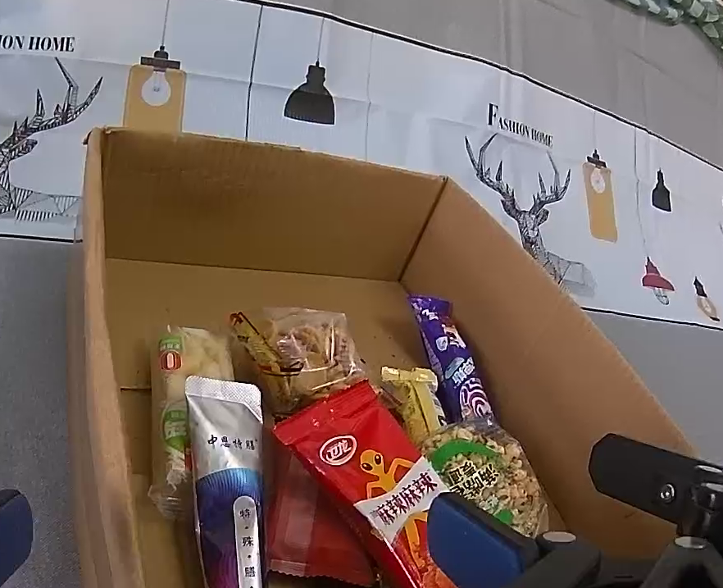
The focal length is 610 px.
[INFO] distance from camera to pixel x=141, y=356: 0.343 meters.
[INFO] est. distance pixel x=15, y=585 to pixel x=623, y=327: 0.692 meters.
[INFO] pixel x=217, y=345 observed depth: 0.334 meters.
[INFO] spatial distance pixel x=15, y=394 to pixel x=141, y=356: 0.080 meters.
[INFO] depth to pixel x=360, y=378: 0.345 meters.
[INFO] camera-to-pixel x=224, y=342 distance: 0.340 meters.
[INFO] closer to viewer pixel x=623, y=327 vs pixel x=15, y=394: Pixel x=15, y=394.
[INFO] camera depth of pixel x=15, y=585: 0.222 meters.
